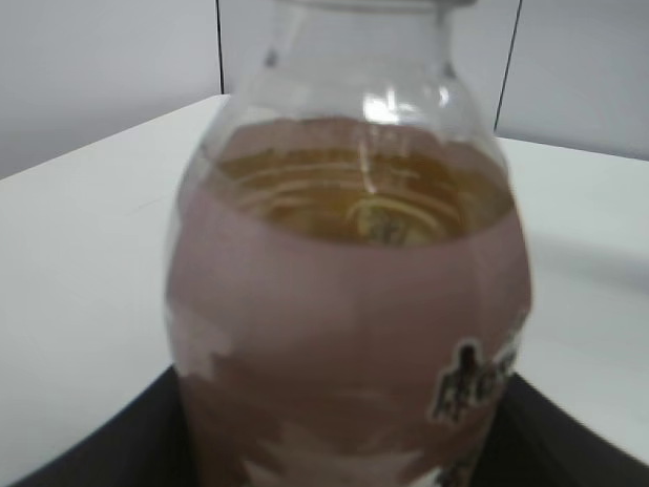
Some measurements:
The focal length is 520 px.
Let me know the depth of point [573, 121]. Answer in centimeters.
Depth: 56.5 centimeters.
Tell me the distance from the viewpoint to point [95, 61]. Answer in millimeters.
It's 576 millimeters away.
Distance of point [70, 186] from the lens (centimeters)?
That's 45.1 centimeters.
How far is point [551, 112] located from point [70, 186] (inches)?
That's roughly 19.5 inches.
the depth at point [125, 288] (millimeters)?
About 328 millimeters.
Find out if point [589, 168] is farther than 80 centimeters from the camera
no
